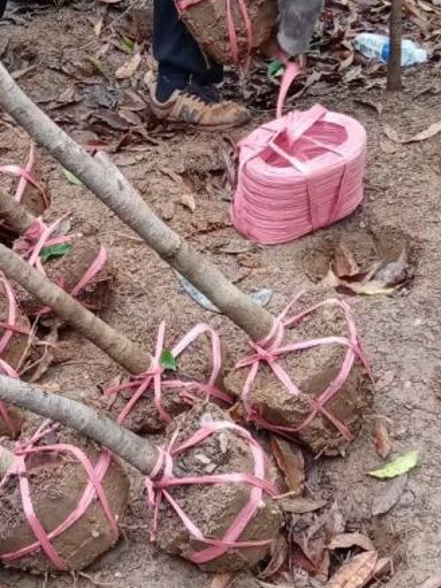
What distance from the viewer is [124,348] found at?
2299 millimetres

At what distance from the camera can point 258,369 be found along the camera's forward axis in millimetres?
2348

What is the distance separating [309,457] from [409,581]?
0.41 m

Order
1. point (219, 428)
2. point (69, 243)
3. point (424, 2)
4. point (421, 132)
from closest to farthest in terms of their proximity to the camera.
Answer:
1. point (219, 428)
2. point (69, 243)
3. point (421, 132)
4. point (424, 2)

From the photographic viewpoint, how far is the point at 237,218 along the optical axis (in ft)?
10.6

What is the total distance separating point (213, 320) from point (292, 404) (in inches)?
22.8

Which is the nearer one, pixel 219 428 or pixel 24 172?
pixel 219 428

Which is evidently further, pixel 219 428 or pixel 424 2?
pixel 424 2

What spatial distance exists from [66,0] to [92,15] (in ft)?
0.53

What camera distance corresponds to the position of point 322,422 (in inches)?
92.8

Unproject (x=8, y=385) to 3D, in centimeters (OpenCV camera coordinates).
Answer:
(-40, 17, 180)

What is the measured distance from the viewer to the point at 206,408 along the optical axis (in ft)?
7.16

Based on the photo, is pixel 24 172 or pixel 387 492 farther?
pixel 24 172

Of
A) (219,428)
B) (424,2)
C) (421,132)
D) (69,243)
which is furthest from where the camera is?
(424,2)

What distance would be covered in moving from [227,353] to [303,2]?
48.3 inches

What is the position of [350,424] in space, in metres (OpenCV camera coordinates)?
(0.32, 0.32, 2.42)

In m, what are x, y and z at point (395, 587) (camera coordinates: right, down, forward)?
(0.39, 0.66, 2.19)

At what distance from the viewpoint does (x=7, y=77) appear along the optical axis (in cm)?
192

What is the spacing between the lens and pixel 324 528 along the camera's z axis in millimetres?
2333

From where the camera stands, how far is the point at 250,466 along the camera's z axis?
6.90ft

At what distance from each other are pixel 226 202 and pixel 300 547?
4.90 feet

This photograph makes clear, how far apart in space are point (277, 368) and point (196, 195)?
1291 mm

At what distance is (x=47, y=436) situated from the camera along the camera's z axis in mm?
2139
